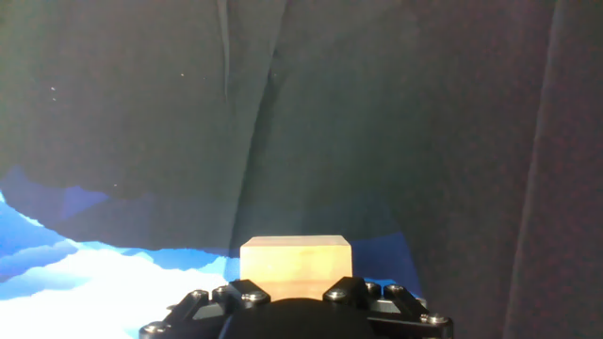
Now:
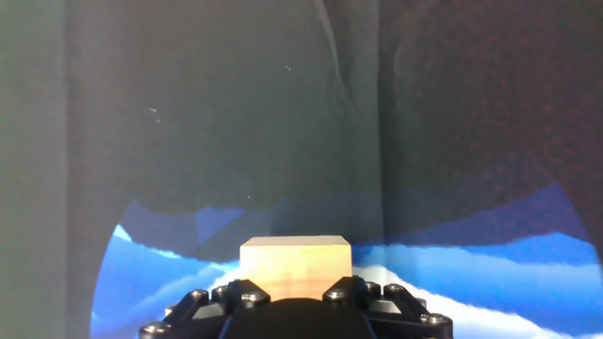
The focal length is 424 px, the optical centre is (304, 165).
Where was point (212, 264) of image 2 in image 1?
[69, 239]
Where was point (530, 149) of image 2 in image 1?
[386, 192]
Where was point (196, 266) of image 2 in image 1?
[53, 239]
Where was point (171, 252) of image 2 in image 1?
[35, 221]
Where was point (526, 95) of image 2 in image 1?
[393, 142]
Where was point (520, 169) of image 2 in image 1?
[372, 209]
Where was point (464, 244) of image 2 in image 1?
hidden
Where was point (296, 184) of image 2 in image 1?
[164, 181]
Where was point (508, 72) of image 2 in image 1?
[381, 118]
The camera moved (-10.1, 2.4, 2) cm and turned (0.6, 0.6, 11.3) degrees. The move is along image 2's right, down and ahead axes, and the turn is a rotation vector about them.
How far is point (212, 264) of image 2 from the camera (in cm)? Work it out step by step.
Same point in image 1: (69, 239)
Lens distortion: small
With the camera's turn undone = (69, 239) rotated by (-0.6, -0.6, -11.3) degrees = (82, 289)
Parallax in x = 82 - 212 = -130 px
Pixels from centre = 82 - 304 = -222 px
Depth = (focal length * move right - pixels from centre * move ahead) / parallax = (424 * (-10.1) - (-222) * 2) / (-130) = (-4282.4 - (-444)) / (-130) = -3838.4 / (-130) = 29.5 cm
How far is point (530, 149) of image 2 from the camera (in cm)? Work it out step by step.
Same point in image 1: (386, 192)
Lens distortion: small
With the camera's turn undone = (386, 192) rotated by (-0.6, -0.6, -11.3) degrees = (386, 180)
Parallax in x = 386 - 530 = -144 px
Pixels from centre = 386 - 304 = 82 px
Depth = (focal length * move right - pixels from centre * move ahead) / parallax = (424 * (-10.1) - 82 * 2) / (-144) = (-4282.4 - 164) / (-144) = -4446.4 / (-144) = 30.9 cm
